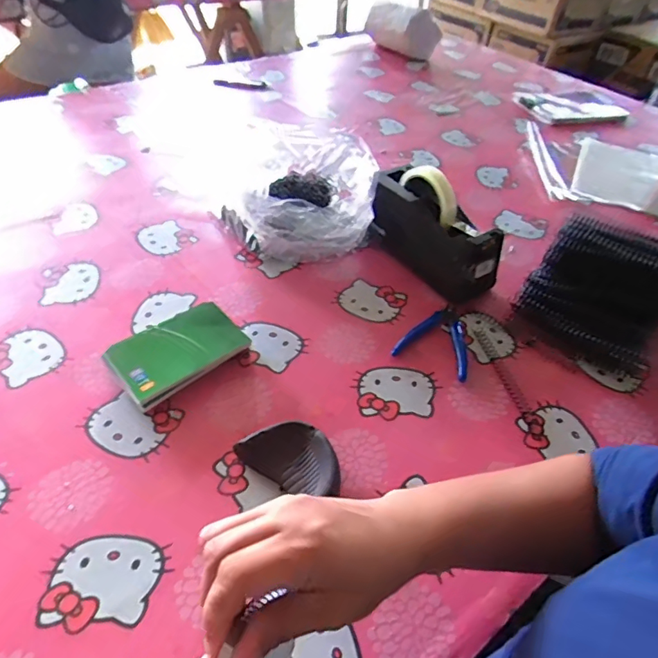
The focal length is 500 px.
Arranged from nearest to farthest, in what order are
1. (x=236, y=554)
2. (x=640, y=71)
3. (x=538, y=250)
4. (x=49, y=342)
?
(x=236, y=554) → (x=49, y=342) → (x=538, y=250) → (x=640, y=71)

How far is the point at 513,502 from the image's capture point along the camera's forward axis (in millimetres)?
326

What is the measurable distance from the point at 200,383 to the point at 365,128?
69.4cm

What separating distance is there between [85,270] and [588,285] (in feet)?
2.09

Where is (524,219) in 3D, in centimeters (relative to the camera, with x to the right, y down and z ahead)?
(31.7, -17.7, 80.7)

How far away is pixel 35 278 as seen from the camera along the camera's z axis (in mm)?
630

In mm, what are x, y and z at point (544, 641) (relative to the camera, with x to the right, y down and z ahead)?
(112, 163, 260)

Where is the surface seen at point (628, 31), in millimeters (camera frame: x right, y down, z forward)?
(1283, -1277, 2137)

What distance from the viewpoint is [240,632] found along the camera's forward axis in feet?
0.75

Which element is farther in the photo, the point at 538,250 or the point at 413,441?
the point at 538,250

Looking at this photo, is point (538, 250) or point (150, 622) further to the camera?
point (538, 250)

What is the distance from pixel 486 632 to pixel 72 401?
0.43 m

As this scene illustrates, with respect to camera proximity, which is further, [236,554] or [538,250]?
[538,250]

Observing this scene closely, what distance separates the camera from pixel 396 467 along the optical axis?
0.48m

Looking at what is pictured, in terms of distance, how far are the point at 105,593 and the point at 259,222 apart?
1.439ft

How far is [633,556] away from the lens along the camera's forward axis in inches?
10.93

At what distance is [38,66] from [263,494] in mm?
1716

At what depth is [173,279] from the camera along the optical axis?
644 millimetres

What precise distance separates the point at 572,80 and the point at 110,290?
4.040ft

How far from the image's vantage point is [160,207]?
777mm

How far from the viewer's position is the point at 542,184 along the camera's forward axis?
0.88 metres

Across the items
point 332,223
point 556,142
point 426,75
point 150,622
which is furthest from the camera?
point 426,75

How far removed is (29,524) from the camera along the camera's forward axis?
1.381 feet
